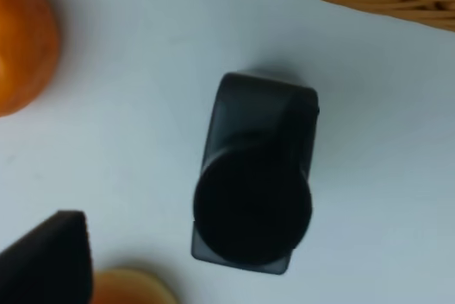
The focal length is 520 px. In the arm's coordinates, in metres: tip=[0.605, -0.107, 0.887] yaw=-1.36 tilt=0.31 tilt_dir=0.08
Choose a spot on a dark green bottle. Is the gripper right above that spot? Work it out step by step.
Dark green bottle: pixel (254, 175)
Where the gripper would land: (277, 207)
Offset right in the image: about -0.006 m
Offset up in the image: about 0.009 m
Image right, in the arm's axes = (cos(yaw), sin(yaw)) = (cos(-1.36), sin(-1.36)) = (0.209, -0.978)
Image up, in the arm's axes = (-sin(yaw), cos(yaw)) = (0.978, 0.209)
Move = offset right * image right + offset up * image up = -0.006 * (0.209, -0.978) + 0.009 * (0.978, 0.209) = (0.008, 0.008) m
Goal = tip + move = (0.605, -0.107) + (0.008, 0.008) = (0.613, -0.099) m
Length of the move = sqrt(0.008^2 + 0.008^2) = 0.011 m
Lined up (within 0.02 m)? 0.011 < 0.02, so yes
